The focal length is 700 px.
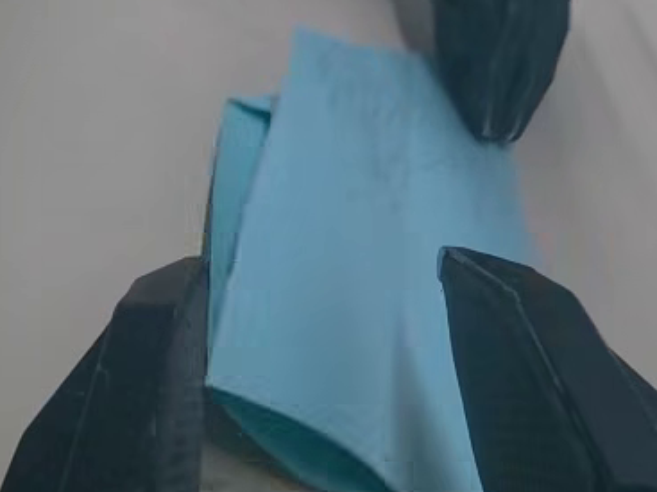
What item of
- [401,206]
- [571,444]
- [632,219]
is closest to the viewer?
[571,444]

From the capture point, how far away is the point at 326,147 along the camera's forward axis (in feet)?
0.44

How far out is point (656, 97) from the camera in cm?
22.3

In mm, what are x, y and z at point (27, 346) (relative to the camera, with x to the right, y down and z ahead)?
(-41, 14, 94)

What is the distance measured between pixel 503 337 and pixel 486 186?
3.10 inches

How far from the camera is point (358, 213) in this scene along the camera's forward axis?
12.8cm

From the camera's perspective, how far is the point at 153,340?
0.07 metres

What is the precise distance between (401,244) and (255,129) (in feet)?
0.11

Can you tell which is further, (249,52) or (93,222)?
(249,52)

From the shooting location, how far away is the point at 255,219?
4.51 inches

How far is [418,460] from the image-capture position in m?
0.11

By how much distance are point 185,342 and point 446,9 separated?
0.366 ft

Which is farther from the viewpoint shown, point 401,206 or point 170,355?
point 401,206

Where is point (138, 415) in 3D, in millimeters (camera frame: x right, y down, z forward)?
(-18, 16, 66)

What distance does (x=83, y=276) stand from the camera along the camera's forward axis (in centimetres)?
10.4

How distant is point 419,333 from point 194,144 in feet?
0.18

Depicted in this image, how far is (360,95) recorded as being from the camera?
0.15 meters

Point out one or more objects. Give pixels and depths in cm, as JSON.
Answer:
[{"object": "paper", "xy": [378, 224], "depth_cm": 12.9}]
